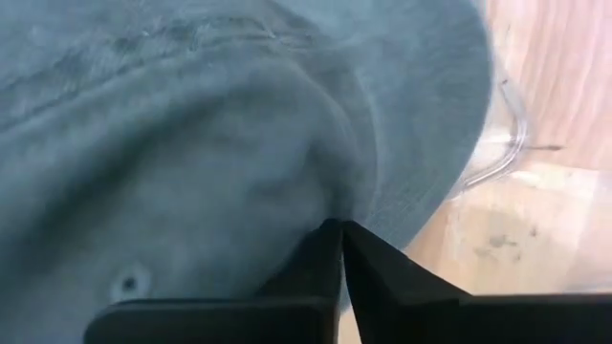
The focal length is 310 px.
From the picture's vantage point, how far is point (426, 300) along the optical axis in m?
0.05

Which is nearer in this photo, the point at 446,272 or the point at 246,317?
the point at 246,317

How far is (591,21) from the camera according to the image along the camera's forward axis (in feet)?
0.51

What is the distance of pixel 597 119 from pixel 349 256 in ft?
0.53

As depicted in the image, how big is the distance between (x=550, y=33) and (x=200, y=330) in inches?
7.97

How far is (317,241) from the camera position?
0.281 feet

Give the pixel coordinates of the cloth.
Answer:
[308, 182]

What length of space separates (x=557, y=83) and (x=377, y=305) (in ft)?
0.54

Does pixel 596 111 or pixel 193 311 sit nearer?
pixel 193 311

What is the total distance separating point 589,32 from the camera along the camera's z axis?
154mm

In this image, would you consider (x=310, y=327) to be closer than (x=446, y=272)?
Yes

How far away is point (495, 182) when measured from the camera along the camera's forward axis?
0.545 ft

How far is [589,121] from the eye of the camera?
159 mm

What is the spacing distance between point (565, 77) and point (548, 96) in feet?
0.04

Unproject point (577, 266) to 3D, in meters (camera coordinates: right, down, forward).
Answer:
(0.148, 0.050, 0.169)

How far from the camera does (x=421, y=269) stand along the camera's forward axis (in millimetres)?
68

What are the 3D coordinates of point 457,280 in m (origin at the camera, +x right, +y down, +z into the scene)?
(0.085, 0.060, 0.176)

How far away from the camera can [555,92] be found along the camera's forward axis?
15.9cm
